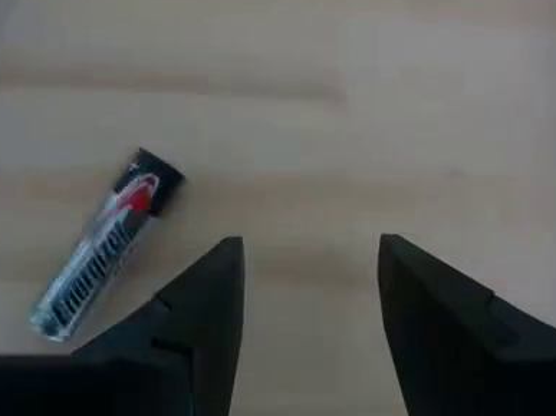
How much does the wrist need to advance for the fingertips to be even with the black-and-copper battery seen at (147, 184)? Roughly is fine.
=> 2 centimetres more.
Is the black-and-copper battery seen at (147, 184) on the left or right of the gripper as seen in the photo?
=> Left!
